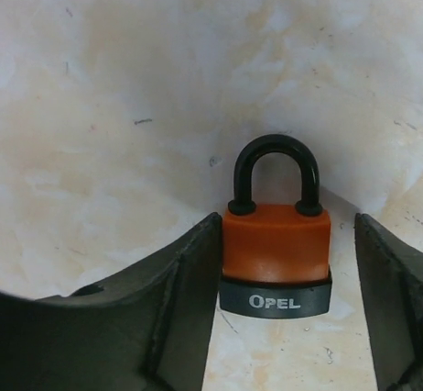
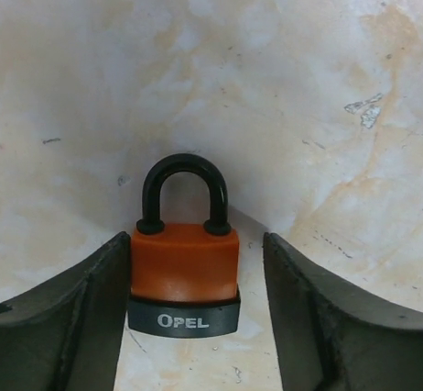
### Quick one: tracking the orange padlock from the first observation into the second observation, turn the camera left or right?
left

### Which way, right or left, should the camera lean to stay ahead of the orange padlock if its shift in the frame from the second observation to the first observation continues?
right

